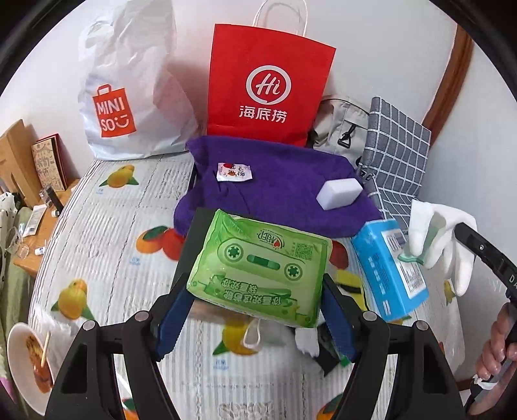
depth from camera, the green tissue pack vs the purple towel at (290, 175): closer
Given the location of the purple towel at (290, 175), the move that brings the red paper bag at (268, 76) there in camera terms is 5 centimetres to the right, 18 centimetres down and 9 centimetres forward.
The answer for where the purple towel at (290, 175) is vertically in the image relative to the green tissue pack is up.
